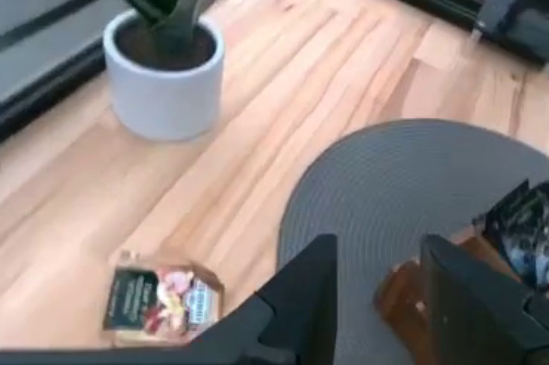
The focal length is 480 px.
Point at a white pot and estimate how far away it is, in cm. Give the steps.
Location: (166, 102)
Edges: (106, 72), (221, 82)
Apparent span = √((221 - 106)² + (82 - 72)²) = 115 px
Real span ≈ 9.0 cm
Depth = focal length × real span / apparent span = 480 × 9.0 / 115 = 37.6 cm
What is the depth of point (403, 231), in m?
0.415
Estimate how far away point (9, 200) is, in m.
0.348
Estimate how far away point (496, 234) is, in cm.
36.5
